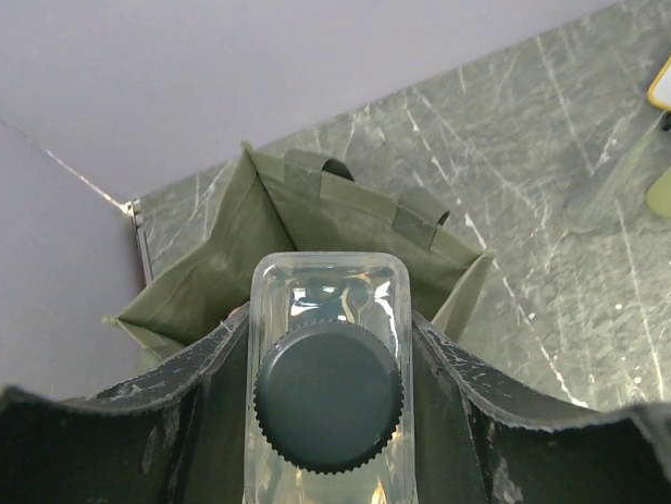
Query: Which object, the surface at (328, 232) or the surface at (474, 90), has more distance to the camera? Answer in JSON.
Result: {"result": "surface at (474, 90)"}
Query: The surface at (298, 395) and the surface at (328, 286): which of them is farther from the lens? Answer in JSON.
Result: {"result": "surface at (328, 286)"}
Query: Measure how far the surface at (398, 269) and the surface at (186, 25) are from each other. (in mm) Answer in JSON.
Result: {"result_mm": 540}
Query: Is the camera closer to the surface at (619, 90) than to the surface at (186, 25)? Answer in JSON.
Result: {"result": false}
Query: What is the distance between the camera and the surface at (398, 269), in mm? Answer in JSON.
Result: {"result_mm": 127}
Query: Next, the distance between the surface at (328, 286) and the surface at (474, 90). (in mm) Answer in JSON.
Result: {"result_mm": 719}
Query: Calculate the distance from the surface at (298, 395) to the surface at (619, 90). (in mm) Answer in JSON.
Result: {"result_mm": 812}
